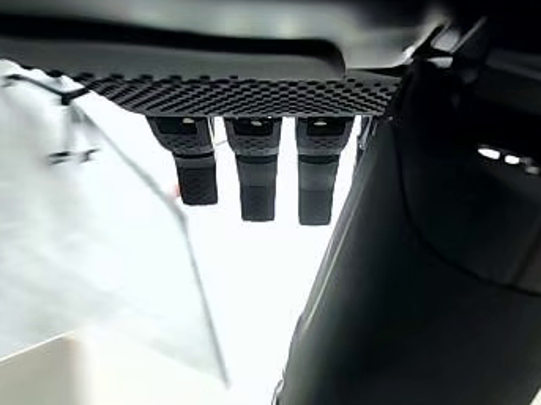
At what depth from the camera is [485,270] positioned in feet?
0.20

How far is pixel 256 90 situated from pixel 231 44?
0.02 metres

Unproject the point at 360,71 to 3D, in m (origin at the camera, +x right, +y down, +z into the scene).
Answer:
(0.013, -0.019, 0.070)

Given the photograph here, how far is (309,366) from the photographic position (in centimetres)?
8.1

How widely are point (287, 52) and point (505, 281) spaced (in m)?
0.04

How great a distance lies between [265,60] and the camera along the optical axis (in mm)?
67

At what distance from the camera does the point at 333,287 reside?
0.07 m

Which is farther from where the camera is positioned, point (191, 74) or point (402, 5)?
point (191, 74)

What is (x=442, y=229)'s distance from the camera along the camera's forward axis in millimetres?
60

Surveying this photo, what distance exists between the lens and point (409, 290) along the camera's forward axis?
0.212 ft

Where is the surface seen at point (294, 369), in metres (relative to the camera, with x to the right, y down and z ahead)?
(0.004, 0.031, 0.086)

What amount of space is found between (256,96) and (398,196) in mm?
34

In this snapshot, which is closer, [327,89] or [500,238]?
[500,238]

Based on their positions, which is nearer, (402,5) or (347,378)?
(402,5)

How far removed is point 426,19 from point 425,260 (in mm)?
30

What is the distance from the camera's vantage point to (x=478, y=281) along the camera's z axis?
0.199 feet

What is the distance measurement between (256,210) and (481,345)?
5.02 inches

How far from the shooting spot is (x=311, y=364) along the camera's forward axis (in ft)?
0.26

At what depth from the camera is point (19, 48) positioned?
6.5 centimetres

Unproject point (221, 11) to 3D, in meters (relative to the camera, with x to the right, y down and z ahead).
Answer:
(-0.006, -0.023, 0.058)
